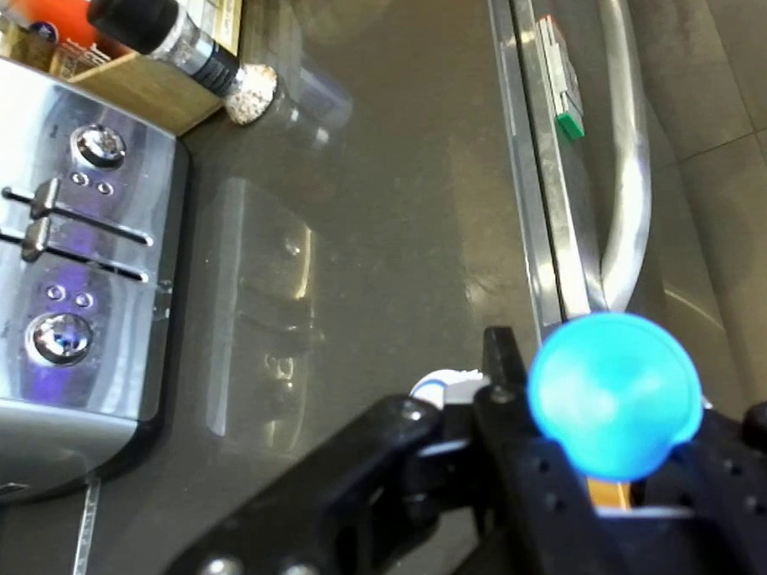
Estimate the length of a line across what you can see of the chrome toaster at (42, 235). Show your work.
Real span ≈ 33.0 cm
Opposite edges: (42, 73), (42, 495)
Span in the image = 495 - 73 = 422 px
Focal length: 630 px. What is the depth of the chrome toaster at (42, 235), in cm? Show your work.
Distance = focal length × real span / span in the image = 630 × 33.0 / 422 = 49.3 cm
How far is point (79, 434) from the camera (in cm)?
43.3
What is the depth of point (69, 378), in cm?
42.9
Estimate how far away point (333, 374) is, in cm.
41.0
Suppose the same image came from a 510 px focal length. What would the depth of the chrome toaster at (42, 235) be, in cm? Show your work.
Distance = focal length × real span / span in the image = 510 × 33.0 / 422 = 39.9 cm
